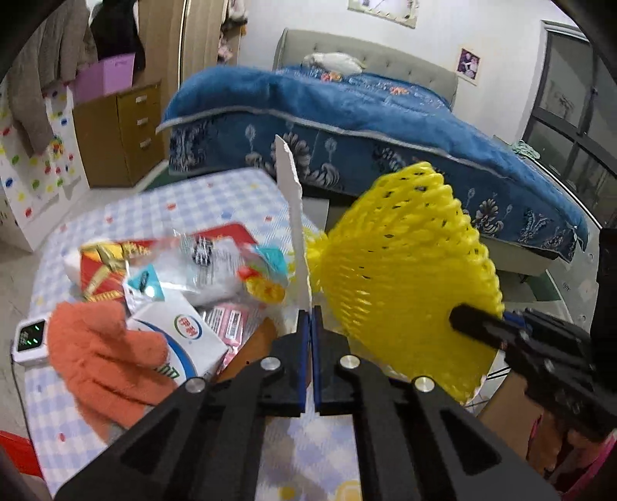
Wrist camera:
As for pixel <511, 273> and pixel <219, 387>, the farther away is pixel <511, 273>.
Comparing how far pixel <140, 103> and pixel <122, 182> are from the camera, the farther is pixel <122, 182>.
Pixel <387, 204> is at a depth of 0.117 metres.
Measured point to point, pixel <270, 335> and pixel <387, 204> are 0.134 metres apart.
The range from the camera to pixel <398, 266> is 0.129 metres.
In the real scene, pixel <140, 103> and pixel <398, 266> are separated by 1.514 metres, point to point.
The Euclidean distance from pixel <122, 182> to pixel <511, 273> measures 2.375 metres.
Relative to the camera, pixel <270, 335> sits at a depth of 0.185 metres.
